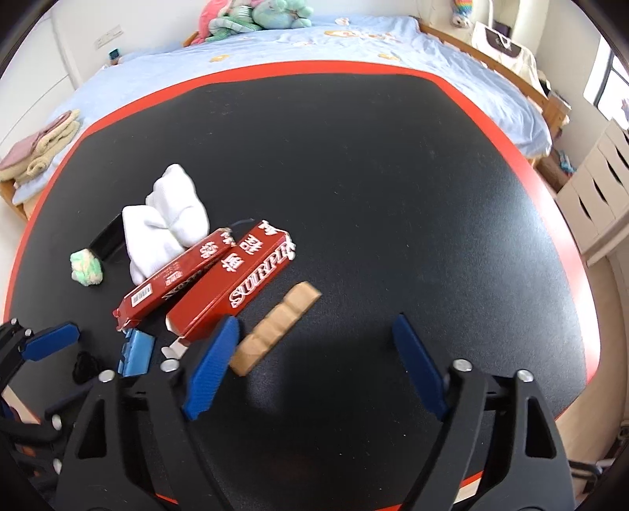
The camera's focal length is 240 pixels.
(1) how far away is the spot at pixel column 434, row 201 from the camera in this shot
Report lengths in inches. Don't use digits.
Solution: Six inches
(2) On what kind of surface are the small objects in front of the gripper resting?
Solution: They are resting on a black surface with a red edge.
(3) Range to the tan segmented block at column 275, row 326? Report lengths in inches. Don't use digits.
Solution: Five inches
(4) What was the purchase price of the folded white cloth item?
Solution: Cannot be determined from the photo.
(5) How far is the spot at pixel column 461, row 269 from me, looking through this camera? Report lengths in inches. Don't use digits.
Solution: Five inches
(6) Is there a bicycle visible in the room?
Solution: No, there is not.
